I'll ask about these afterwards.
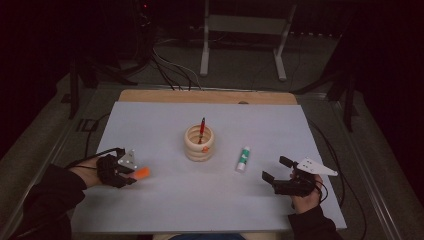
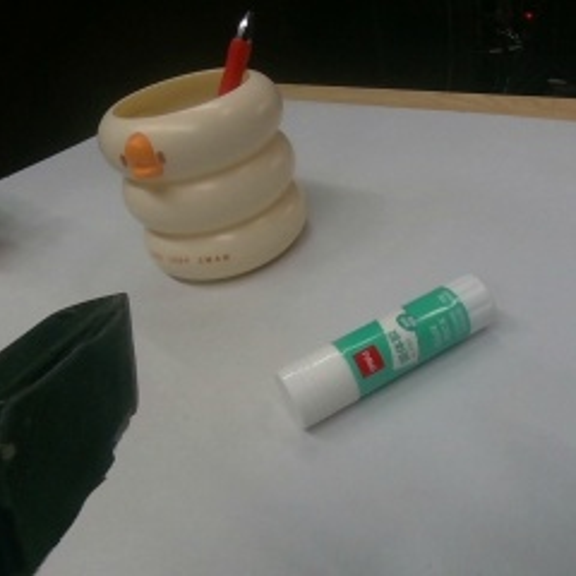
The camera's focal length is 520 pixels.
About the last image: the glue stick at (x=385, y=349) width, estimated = 25 millimeters
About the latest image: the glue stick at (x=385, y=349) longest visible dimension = 97 millimeters
